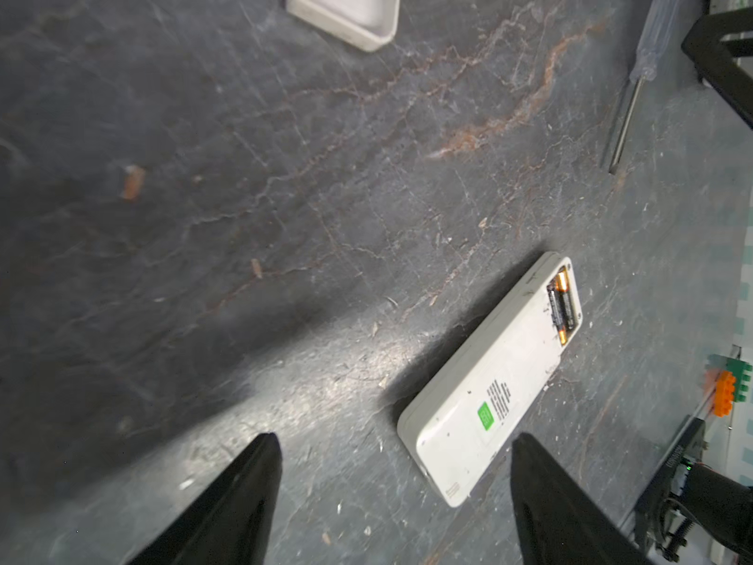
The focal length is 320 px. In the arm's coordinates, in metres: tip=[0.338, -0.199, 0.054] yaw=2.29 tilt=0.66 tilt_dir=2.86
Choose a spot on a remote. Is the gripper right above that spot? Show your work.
Remote: at (486, 386)
Going straight down, the gripper lands at: (332, 395)
Error right in the image ≈ 0.072 m
Error up in the image ≈ -0.009 m (measured in the arm's xy plane; from this camera angle, the point appears above the landing spot)
Image right, in the arm's axes = (cos(yaw), sin(yaw)) = (cos(2.29), sin(2.29)) = (-0.659, 0.752)
Image up, in the arm's axes = (-sin(yaw), cos(yaw)) = (-0.752, -0.659)
Move = error right · image right + error up · image up = 0.072 · (-0.659, 0.752) + (-0.009) · (-0.752, -0.659) = (-0.041, 0.060) m
Goal = tip + move = (0.338, -0.199) + (-0.041, 0.060) = (0.297, -0.139) m
Distance to move = √((-0.041)² + 0.060²) = 0.073 m
Lined up (within 0.02 m)? 0.073 ≥ 0.02, so no
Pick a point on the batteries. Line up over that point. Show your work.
Batteries: at (563, 309)
Going straight down, the gripper lands at: (332, 395)
Error right in the image ≈ 0.143 m
Error up in the image ≈ 0.017 m
Image right, in the arm's axes = (cos(yaw), sin(yaw)) = (cos(2.29), sin(2.29)) = (-0.659, 0.752)
Image up, in the arm's axes = (-sin(yaw), cos(yaw)) = (-0.752, -0.659)
Move = error right · image right + error up · image up = 0.143 · (-0.659, 0.752) + 0.017 · (-0.752, -0.659) = (-0.107, 0.096) m
Goal = tip + move = (0.338, -0.199) + (-0.107, 0.096) = (0.231, -0.103) m
Distance to move = √((-0.107)² + 0.096²) = 0.144 m
Lined up already (within 0.02 m)? 0.144 ≥ 0.02, so no
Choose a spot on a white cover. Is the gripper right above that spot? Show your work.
White cover: at (350, 19)
Going straight down, the gripper lands at: (332, 395)
Error right in the image ≈ 0.006 m
Error up in the image ≈ 0.129 m
Image right, in the arm's axes = (cos(yaw), sin(yaw)) = (cos(2.29), sin(2.29)) = (-0.659, 0.752)
Image up, in the arm's axes = (-sin(yaw), cos(yaw)) = (-0.752, -0.659)
Move = error right · image right + error up · image up = 0.006 · (-0.659, 0.752) + 0.129 · (-0.752, -0.659) = (-0.101, -0.080) m
Goal = tip + move = (0.338, -0.199) + (-0.101, -0.080) = (0.237, -0.279) m
Distance to move = √((-0.101)² + (-0.080)²) = 0.129 m
Lined up (within 0.02 m)? 0.129 ≥ 0.02, so no
